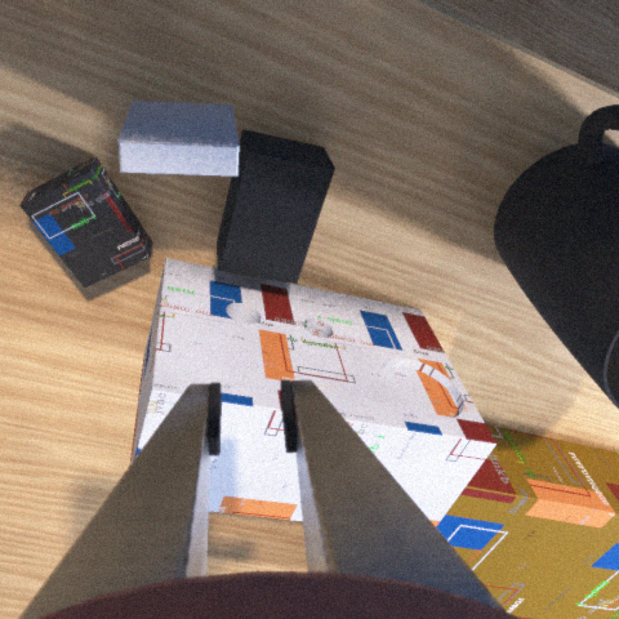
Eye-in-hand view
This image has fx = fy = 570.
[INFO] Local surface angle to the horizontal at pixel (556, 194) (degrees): 86
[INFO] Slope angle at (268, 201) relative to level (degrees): 0
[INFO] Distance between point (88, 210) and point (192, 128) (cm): 7
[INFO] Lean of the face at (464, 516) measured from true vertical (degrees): 90
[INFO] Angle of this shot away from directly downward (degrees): 36
